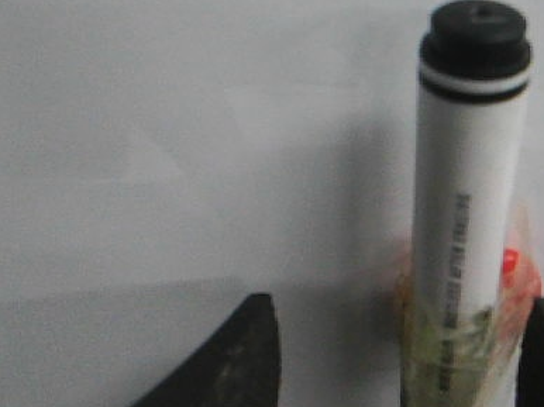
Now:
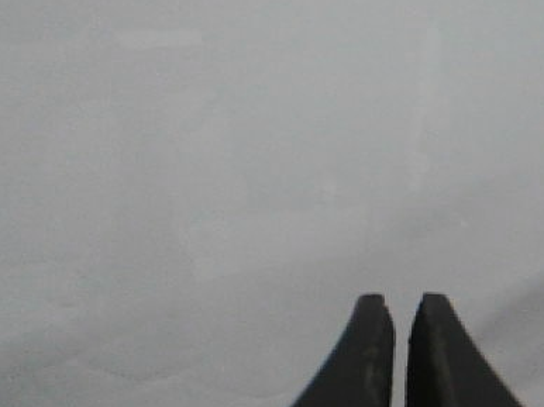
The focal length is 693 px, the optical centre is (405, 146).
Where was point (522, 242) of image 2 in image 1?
out of view
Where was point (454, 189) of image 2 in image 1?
out of view
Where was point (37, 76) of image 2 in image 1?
out of view
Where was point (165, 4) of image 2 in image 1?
out of view
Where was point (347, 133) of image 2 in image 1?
out of view
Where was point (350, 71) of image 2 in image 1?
out of view
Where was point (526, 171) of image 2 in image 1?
out of view
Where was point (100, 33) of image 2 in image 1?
out of view
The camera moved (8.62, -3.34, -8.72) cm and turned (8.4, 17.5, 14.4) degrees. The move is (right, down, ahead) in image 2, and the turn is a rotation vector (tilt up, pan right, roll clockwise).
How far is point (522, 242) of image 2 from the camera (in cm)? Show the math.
In image 1: out of view, so can't triangulate
Depth ~ 34.1 cm
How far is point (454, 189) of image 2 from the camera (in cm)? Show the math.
In image 1: out of view, so can't triangulate
Depth ~ 29.3 cm
